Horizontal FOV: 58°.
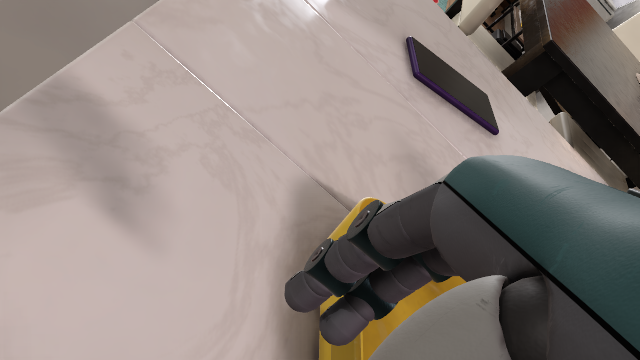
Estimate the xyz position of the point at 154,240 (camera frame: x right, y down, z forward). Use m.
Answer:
(-0.085, 0.031, 0.296)

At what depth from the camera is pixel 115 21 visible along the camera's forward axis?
63.3cm

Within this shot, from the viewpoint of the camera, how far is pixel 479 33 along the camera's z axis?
6.648ft

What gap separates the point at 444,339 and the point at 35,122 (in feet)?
0.866

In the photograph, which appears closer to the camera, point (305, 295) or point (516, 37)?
point (305, 295)

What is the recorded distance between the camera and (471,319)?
0.270 ft

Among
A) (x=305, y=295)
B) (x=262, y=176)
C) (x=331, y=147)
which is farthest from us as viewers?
(x=331, y=147)

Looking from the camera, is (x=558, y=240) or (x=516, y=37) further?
(x=516, y=37)

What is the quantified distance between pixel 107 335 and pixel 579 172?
0.799 m

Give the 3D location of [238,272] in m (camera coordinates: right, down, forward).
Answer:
(-0.046, 0.052, 0.322)

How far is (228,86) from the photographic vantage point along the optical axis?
1.339ft

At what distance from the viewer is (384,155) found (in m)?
0.504

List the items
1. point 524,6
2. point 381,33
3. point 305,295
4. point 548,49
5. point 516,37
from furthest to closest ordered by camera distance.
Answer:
point 516,37 → point 524,6 → point 548,49 → point 381,33 → point 305,295

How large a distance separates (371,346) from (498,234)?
273mm

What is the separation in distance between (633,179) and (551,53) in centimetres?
44.9

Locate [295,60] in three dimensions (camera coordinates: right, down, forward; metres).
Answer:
(-0.021, -0.101, 0.490)

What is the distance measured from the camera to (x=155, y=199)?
31.1 centimetres

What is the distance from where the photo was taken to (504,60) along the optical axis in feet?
6.736

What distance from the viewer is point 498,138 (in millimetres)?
721

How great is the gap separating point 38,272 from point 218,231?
103 mm

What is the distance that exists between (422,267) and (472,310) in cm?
10.6

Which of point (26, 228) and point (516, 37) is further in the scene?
point (516, 37)

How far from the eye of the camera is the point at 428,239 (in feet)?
0.492
